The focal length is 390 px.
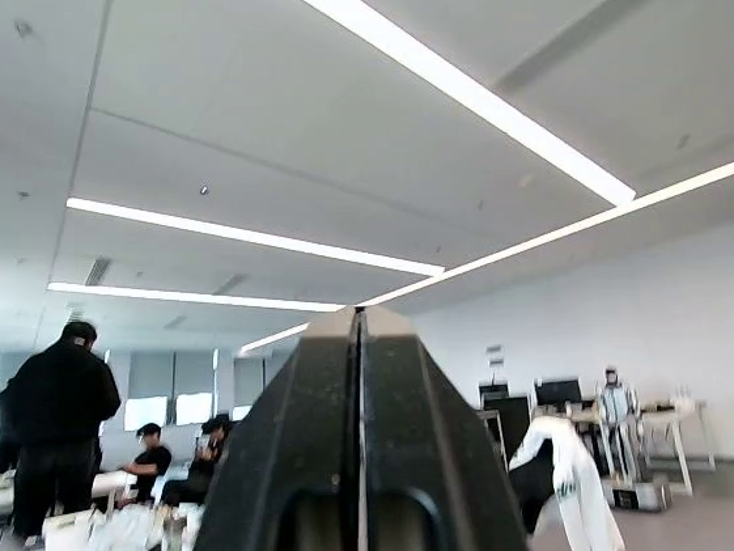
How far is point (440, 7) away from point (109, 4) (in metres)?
1.37

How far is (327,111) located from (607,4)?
1.41 metres

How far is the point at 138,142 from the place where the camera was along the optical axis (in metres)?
2.31

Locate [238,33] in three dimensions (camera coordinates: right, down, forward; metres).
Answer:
(-0.566, -1.064, 1.780)

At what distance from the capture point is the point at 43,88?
6.215ft

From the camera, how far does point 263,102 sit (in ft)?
7.09

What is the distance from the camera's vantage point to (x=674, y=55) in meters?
2.21

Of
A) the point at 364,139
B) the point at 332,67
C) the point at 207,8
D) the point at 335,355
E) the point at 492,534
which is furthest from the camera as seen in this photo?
the point at 364,139

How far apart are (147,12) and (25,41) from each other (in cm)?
55.6

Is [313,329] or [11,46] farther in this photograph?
[11,46]

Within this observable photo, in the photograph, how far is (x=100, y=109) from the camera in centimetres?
206.2

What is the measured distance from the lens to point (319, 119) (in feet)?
7.64

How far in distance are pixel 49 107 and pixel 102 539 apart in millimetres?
2023

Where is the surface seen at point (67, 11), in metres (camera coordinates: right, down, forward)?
(-1.198, -1.056, 1.585)

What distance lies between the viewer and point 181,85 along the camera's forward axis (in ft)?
6.54

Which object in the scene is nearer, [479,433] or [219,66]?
[479,433]

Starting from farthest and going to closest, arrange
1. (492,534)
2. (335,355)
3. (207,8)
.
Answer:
(207,8), (335,355), (492,534)

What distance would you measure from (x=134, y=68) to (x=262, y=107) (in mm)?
611

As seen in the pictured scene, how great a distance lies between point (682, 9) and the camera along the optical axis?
194.6 cm

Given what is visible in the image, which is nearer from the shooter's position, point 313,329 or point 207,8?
point 313,329

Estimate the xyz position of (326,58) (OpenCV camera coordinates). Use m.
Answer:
(-0.198, -1.047, 1.959)

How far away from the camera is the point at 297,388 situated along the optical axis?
6.4 cm

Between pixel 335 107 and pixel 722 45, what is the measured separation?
81.68 inches
